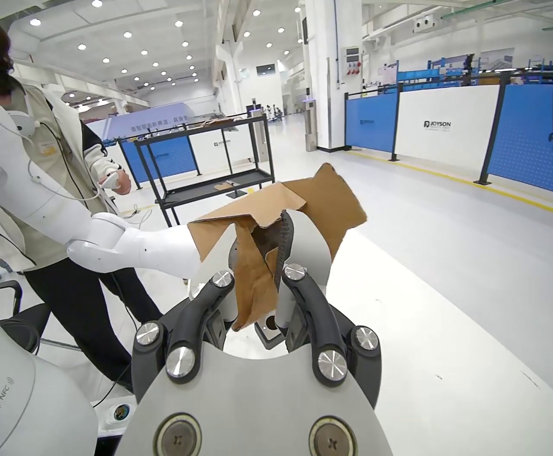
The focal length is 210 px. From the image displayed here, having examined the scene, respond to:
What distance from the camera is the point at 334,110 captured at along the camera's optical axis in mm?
3777

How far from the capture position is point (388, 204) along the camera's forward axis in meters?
2.10

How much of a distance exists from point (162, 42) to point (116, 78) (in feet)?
5.05

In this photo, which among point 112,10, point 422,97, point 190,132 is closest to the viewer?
point 190,132

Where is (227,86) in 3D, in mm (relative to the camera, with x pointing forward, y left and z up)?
(5186, 868, 3515)

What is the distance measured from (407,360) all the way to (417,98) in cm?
345.8

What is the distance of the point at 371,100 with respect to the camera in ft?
10.73

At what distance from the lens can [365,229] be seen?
179.9cm

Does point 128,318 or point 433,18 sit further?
point 433,18

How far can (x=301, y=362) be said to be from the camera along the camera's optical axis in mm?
63

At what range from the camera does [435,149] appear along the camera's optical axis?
100.09 inches

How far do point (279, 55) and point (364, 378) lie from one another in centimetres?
681.5

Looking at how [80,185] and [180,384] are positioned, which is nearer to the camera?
[180,384]

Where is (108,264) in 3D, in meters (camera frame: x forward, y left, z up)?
(0.428, 0.315, -0.083)

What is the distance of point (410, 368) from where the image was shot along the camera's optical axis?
1.100 ft

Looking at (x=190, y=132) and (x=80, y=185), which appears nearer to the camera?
(x=80, y=185)

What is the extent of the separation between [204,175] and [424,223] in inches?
132.99

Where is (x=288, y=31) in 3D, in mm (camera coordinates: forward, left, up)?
(4980, -703, 4926)

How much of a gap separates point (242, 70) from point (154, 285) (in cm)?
559.2

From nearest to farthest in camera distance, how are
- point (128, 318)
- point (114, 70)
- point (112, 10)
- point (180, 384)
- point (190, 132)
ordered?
point (180, 384) < point (190, 132) < point (128, 318) < point (112, 10) < point (114, 70)

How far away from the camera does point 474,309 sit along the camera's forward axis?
1013mm

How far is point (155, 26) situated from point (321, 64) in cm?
363.2

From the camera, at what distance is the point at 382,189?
2.42 metres
